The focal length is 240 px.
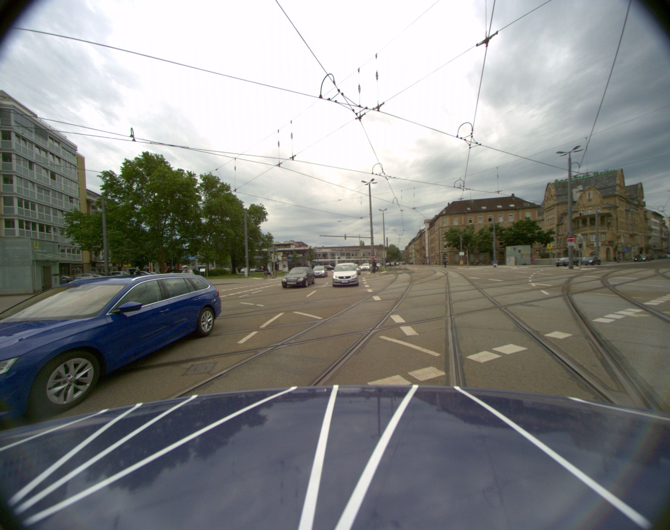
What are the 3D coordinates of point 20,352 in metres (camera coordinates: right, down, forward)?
(-3.36, 0.90, 2.51)

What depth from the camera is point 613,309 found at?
22.3 feet

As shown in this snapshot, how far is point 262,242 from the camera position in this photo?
58153mm

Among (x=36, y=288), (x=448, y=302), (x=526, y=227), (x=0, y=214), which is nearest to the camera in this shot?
(x=448, y=302)

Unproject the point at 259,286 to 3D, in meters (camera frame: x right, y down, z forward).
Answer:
(-6.15, 1.53, 18.94)

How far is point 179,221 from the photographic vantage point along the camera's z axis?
37.0m

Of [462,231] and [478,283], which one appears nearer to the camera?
[478,283]

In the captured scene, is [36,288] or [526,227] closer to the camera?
[36,288]

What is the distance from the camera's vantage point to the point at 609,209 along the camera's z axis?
207 feet

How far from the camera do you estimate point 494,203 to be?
6772 cm

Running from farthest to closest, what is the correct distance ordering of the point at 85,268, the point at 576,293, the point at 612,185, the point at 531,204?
1. the point at 612,185
2. the point at 531,204
3. the point at 85,268
4. the point at 576,293

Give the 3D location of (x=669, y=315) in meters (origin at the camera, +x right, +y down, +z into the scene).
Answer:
(8.61, 1.24, 6.08)

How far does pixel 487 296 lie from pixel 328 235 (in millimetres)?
28793

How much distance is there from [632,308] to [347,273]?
12367 mm

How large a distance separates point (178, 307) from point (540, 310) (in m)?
9.56

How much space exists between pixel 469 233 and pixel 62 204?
77.8 meters

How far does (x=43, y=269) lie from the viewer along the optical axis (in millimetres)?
18940

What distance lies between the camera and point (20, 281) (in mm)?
17831

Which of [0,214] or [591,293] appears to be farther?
[0,214]

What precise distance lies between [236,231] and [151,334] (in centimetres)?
4507

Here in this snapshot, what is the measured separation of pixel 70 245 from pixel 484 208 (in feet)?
298

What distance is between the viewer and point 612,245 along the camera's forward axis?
6327 centimetres

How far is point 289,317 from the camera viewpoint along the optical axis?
7656 millimetres
